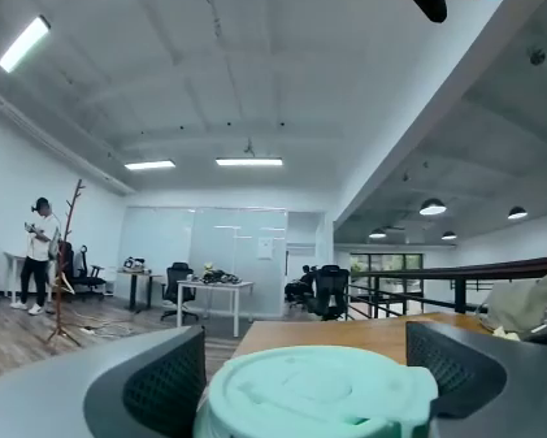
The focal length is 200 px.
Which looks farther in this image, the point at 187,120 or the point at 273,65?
the point at 187,120

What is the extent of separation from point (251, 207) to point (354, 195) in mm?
2469

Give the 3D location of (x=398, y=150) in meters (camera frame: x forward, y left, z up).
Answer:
(1.624, -1.190, 0.701)

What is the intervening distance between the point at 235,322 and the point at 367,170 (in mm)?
2817

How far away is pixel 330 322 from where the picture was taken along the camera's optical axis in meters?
0.783

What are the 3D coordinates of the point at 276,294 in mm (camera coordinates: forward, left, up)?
(4009, -24, -1596)

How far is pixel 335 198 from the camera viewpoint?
4.491 m

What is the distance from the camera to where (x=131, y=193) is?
506.3 centimetres

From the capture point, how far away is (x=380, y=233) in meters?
5.518

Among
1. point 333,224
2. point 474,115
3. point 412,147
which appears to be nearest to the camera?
point 412,147

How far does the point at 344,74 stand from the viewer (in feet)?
7.918

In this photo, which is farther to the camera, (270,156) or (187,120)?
(270,156)

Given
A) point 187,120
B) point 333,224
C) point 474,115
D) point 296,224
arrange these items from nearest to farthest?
point 474,115 < point 187,120 < point 333,224 < point 296,224

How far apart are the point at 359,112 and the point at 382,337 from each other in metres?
3.178

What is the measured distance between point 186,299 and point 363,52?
15.555 ft

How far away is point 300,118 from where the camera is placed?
11.363 ft

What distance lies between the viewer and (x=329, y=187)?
4.598m

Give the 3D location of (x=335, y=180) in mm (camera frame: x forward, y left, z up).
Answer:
(4580, -1496, 972)

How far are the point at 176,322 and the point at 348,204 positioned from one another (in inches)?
143.41

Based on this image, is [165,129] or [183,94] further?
[165,129]

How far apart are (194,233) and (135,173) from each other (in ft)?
8.473

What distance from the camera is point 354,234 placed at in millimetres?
6037

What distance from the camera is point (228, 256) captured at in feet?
14.185
